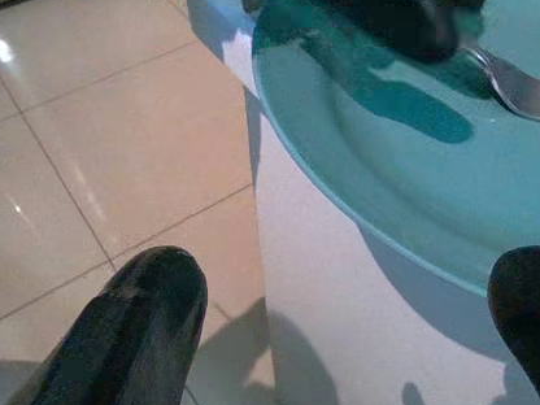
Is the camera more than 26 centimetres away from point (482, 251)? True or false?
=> false
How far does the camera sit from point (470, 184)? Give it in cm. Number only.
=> 17.2
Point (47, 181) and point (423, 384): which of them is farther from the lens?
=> point (47, 181)
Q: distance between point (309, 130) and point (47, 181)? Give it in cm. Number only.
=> 107.2
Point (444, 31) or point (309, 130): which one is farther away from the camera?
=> point (309, 130)
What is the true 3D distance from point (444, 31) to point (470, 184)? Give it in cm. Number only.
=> 5.3
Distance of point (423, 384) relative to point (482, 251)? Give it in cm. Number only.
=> 21.6
